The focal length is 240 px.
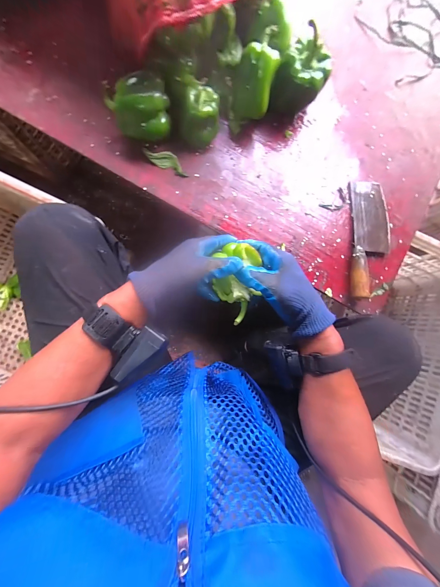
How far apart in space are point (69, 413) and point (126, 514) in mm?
126

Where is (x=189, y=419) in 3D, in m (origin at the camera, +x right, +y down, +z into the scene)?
(-0.032, 0.132, 0.248)

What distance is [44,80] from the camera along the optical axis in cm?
44.2

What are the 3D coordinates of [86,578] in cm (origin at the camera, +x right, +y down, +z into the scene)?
(-8.1, 17.3, 14.3)

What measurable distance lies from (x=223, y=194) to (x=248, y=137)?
0.131 m

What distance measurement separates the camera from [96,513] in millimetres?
174

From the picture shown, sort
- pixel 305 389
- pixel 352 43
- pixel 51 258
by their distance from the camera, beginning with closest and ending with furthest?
pixel 51 258 → pixel 305 389 → pixel 352 43

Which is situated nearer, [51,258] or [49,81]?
[51,258]

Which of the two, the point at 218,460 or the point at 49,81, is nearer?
the point at 218,460

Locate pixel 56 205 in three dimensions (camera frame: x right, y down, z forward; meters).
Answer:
(-0.216, -0.115, 0.310)

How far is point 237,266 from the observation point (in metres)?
0.311

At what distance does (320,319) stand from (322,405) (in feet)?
0.378

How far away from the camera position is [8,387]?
0.238m

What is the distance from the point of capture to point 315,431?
1.034 feet

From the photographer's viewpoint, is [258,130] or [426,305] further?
[426,305]

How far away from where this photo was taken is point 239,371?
0.395 meters

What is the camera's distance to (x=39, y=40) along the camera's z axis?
0.443 m

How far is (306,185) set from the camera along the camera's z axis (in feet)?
1.573

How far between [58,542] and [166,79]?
580 mm

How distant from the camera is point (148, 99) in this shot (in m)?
0.378

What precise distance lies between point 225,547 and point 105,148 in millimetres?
569

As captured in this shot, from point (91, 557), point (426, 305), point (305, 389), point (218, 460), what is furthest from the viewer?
point (426, 305)

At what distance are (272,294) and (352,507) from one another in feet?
0.841
